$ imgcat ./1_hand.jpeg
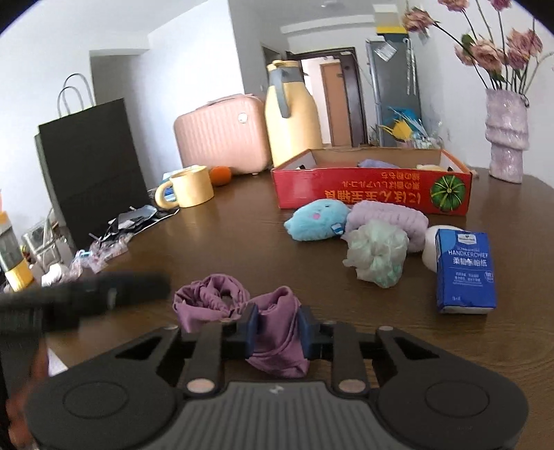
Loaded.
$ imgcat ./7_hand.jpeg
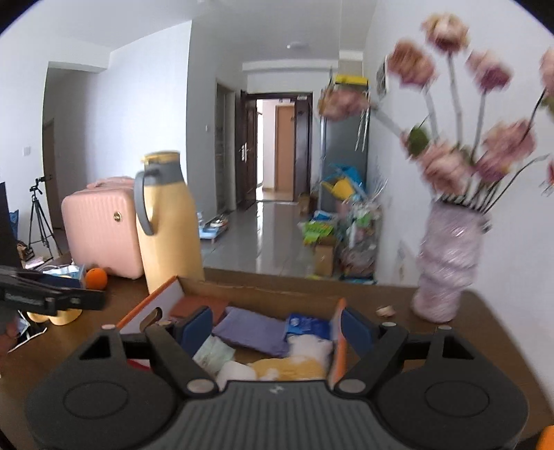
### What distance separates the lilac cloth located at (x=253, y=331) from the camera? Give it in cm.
The range from the camera to the lilac cloth located at (x=253, y=331) is 40.4 centimeters.

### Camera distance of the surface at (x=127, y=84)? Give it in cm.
The surface at (x=127, y=84) appears at a camera distance of 235.2 centimeters.

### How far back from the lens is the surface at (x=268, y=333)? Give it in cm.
The camera sees the surface at (x=268, y=333) at a depth of 40.9 centimeters.

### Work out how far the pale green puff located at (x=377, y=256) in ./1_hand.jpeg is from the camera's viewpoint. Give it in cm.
The pale green puff located at (x=377, y=256) in ./1_hand.jpeg lies at roughly 22.6 centimeters from the camera.

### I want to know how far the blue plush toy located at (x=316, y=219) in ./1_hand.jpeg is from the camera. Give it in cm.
From where the picture was taken, the blue plush toy located at (x=316, y=219) in ./1_hand.jpeg is about 32.0 centimeters away.

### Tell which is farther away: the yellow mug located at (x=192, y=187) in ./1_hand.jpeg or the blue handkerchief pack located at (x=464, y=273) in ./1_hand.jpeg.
Comparing how far the yellow mug located at (x=192, y=187) in ./1_hand.jpeg and the blue handkerchief pack located at (x=464, y=273) in ./1_hand.jpeg are from the camera, the farther is the yellow mug.

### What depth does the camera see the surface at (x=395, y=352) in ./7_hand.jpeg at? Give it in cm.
The surface at (x=395, y=352) in ./7_hand.jpeg is at a depth of 7.6 centimeters.

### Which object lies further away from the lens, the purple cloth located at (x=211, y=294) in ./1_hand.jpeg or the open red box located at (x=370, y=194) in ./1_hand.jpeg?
Seen from the camera, of the purple cloth located at (x=211, y=294) in ./1_hand.jpeg and the open red box located at (x=370, y=194) in ./1_hand.jpeg the further one is the open red box.

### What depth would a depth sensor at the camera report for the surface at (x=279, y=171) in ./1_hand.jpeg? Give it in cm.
The range from the camera to the surface at (x=279, y=171) in ./1_hand.jpeg is 41.4 centimeters.

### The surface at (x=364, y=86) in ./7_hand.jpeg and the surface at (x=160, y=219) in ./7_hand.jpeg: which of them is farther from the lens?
When the surface at (x=364, y=86) in ./7_hand.jpeg and the surface at (x=160, y=219) in ./7_hand.jpeg are compared by camera distance, the farther is the surface at (x=364, y=86) in ./7_hand.jpeg.

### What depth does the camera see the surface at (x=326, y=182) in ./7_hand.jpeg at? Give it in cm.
The camera's distance to the surface at (x=326, y=182) in ./7_hand.jpeg comes out to 279.0 centimeters.

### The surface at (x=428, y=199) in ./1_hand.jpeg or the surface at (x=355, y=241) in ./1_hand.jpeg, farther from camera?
Of the surface at (x=428, y=199) in ./1_hand.jpeg and the surface at (x=355, y=241) in ./1_hand.jpeg, the one farther from the camera is the surface at (x=428, y=199) in ./1_hand.jpeg.

